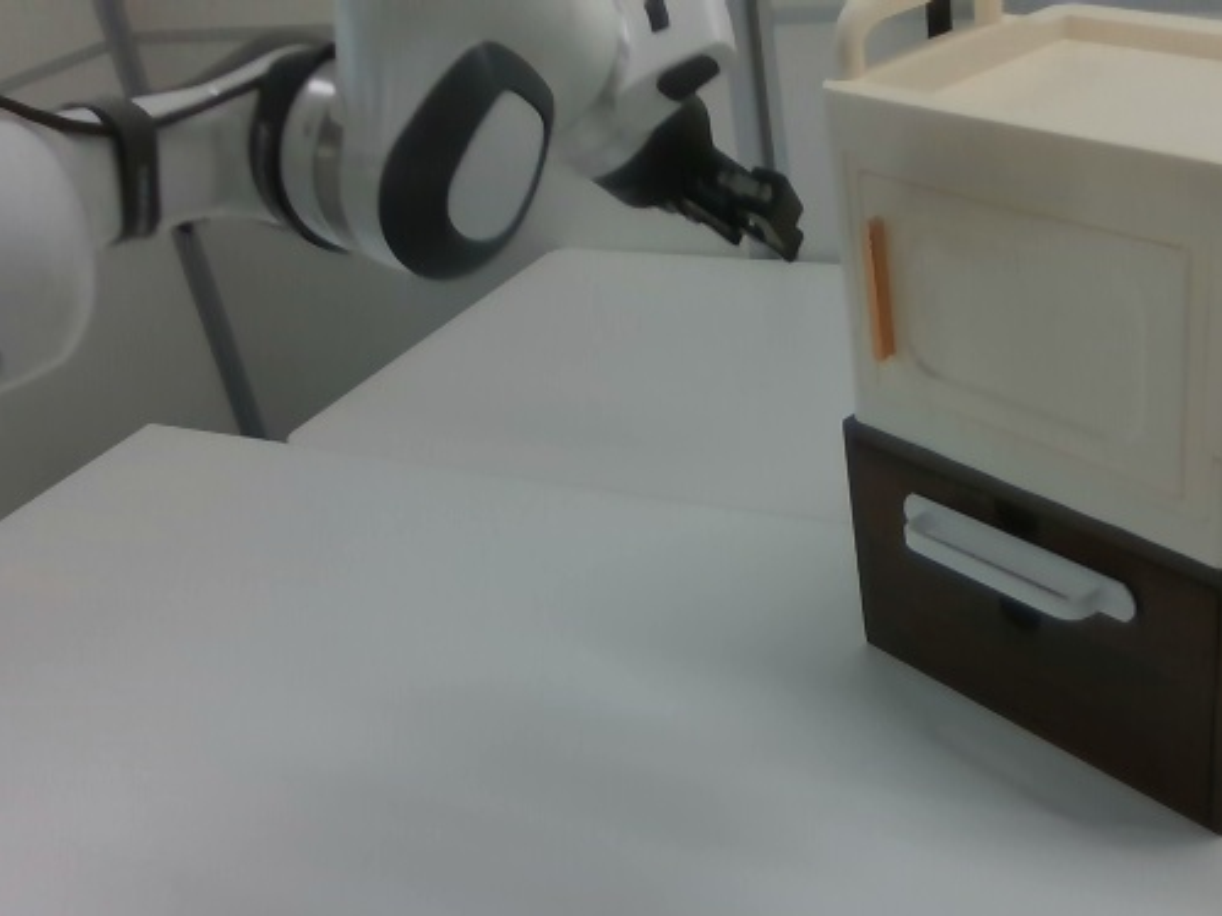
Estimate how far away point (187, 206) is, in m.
0.729
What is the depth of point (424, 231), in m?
0.703
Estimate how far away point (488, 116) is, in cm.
69.2
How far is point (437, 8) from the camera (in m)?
0.674
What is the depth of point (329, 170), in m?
0.709
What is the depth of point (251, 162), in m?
0.744
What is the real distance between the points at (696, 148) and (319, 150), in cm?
22.1
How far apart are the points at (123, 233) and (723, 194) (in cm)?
33.1
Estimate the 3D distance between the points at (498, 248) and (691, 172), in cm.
15.3
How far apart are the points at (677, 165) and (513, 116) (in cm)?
14.8
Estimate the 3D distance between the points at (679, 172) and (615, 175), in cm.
3.8
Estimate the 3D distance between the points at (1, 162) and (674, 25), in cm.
35.1
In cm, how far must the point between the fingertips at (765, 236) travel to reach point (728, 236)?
2.5
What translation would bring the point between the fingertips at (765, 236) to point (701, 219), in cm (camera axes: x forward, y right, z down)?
-1.6, -4.1, -0.7
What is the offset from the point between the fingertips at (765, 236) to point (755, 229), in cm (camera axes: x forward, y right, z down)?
-6.2, -0.7, 1.0
